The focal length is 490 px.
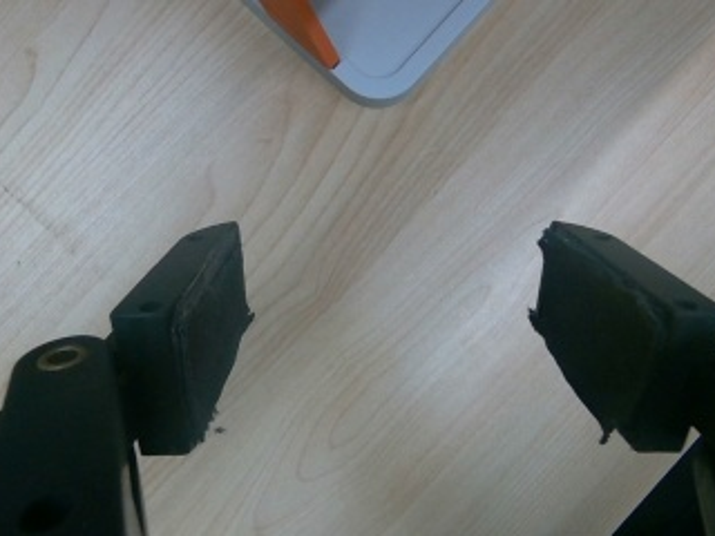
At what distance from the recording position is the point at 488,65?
229 mm

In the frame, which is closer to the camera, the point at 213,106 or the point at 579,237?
the point at 579,237

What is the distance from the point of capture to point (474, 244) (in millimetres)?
228

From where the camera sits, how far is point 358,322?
8.90 inches

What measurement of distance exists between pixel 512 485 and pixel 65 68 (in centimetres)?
28.4

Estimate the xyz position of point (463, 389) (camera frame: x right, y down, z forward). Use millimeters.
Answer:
(50, 57, 228)

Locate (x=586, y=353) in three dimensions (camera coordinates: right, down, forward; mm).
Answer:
(43, 16, 90)

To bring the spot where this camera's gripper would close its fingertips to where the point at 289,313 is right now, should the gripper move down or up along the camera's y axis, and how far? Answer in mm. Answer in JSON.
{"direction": "down", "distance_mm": 26}

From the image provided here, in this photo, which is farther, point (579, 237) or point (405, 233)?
point (405, 233)

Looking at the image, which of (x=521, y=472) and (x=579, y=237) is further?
(x=521, y=472)

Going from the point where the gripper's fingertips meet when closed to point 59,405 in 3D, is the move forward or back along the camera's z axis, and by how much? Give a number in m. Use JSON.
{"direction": "back", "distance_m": 0.046}

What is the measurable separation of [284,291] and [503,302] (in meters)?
0.103

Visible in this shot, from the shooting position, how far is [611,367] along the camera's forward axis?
0.271 feet

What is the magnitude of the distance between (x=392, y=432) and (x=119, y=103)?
0.646ft

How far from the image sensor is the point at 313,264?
22.5 centimetres

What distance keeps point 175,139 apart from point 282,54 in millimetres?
63

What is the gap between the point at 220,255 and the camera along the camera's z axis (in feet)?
0.305

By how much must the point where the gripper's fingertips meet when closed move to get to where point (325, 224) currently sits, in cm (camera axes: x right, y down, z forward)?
(-2.0, -1.6, 11.8)

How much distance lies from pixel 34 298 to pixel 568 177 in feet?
0.834

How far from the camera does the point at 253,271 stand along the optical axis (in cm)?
22.4

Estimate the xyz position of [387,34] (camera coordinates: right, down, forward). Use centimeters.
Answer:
(1.4, -10.6, 22.0)

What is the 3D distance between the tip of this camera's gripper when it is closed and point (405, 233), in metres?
0.121

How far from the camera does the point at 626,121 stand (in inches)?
9.11

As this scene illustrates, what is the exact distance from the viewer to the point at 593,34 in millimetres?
231

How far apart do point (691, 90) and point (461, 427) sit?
0.197 meters
